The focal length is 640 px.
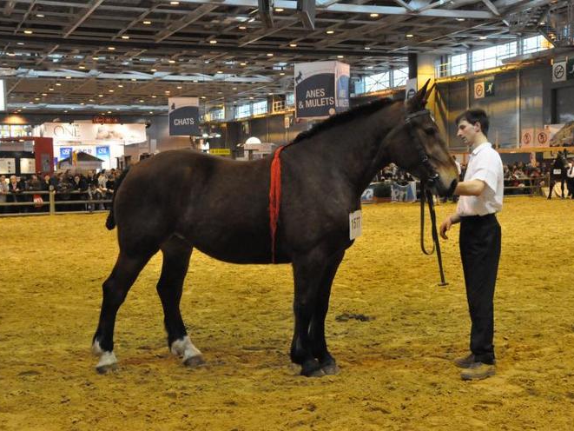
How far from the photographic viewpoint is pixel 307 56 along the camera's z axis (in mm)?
33798

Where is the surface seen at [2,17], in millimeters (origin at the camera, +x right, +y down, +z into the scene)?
(-10248, -7110, 23201)

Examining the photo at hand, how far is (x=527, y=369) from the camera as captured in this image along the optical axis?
15.0 ft

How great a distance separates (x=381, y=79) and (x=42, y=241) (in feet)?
105

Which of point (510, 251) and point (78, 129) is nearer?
point (510, 251)

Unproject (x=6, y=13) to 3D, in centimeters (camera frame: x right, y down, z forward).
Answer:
(-975, -702, 2241)

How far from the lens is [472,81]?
35.3m

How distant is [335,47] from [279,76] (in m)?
10.3

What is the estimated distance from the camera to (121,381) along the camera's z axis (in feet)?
14.9

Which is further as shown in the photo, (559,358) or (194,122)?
(194,122)

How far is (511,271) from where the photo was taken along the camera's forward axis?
894 cm

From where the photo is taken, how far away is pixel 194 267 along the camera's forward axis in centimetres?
1013

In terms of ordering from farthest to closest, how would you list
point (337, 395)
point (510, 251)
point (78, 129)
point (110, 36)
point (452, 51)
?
point (78, 129) → point (452, 51) → point (110, 36) → point (510, 251) → point (337, 395)

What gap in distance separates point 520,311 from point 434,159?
112 inches

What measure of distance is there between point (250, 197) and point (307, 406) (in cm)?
155

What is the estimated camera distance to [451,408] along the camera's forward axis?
382 cm

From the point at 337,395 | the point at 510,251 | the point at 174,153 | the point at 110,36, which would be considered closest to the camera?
the point at 337,395

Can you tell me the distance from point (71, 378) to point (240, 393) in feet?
4.25

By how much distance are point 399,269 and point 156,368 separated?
5265 millimetres

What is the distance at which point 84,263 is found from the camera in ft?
34.7

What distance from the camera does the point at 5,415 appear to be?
12.7ft

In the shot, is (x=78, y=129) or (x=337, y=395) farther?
(x=78, y=129)

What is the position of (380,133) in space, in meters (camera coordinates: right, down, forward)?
(0.68, -0.59, 4.62)
